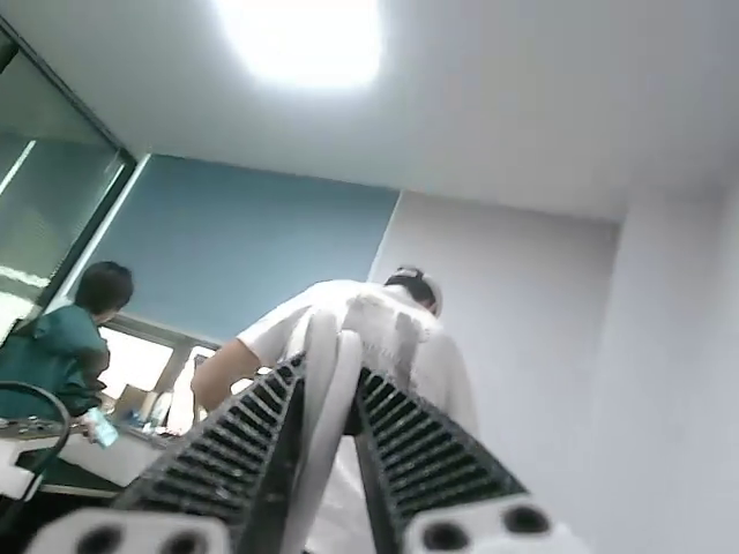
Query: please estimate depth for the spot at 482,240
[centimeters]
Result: The spot at 482,240 sits about 235.3 cm away.
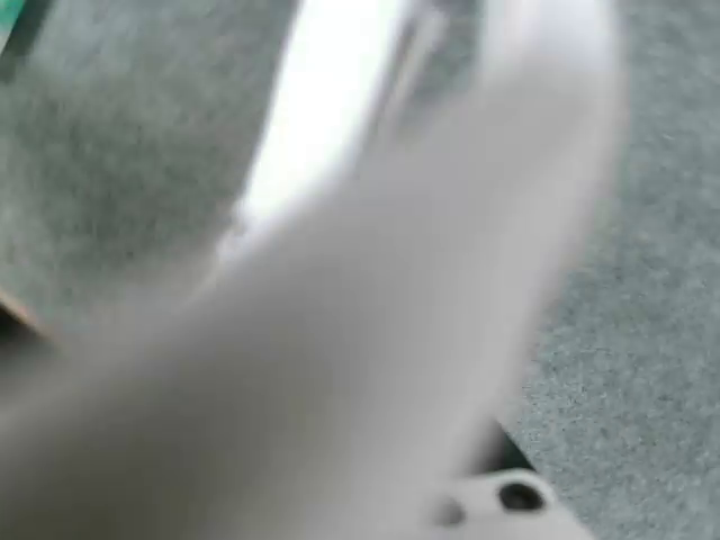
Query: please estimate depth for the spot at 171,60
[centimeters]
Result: The spot at 171,60 sits about 19.6 cm away.
